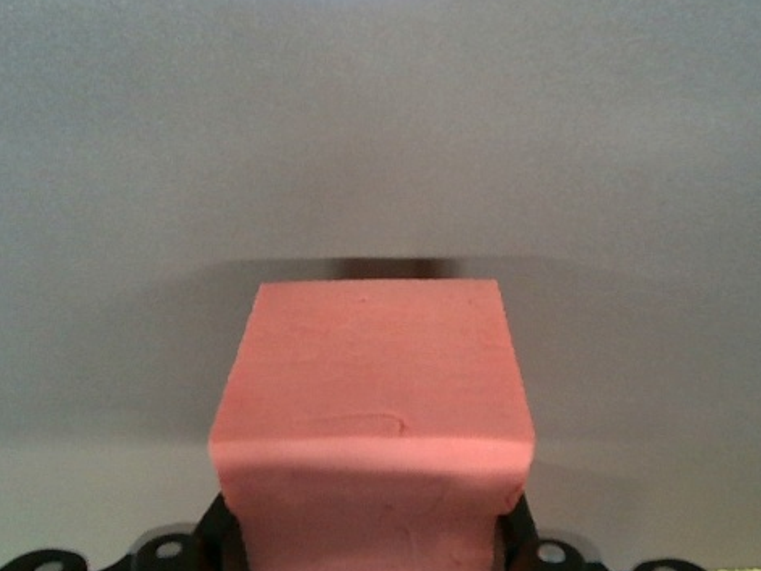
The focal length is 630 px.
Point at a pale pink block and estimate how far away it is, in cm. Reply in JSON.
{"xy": [372, 432], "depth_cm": 12.3}
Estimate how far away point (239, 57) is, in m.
0.159
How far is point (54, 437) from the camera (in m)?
0.223
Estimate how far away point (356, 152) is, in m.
0.171
